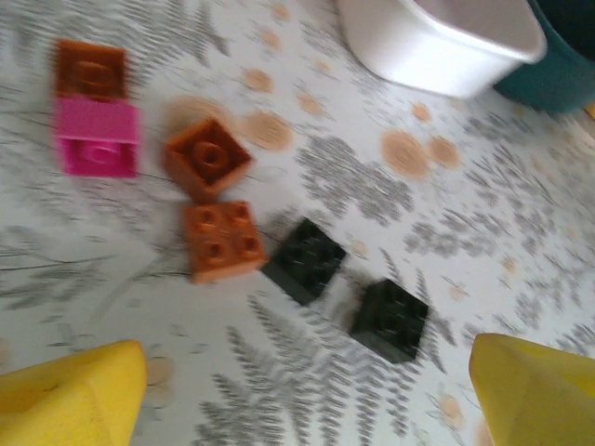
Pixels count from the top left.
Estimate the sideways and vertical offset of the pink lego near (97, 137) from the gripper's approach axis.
Left: 8.4 cm / up: 4.0 cm.
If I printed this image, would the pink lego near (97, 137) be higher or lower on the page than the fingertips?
Higher.
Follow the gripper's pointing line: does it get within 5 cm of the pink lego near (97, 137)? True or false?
False.
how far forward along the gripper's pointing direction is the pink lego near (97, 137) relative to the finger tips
7.6 cm.
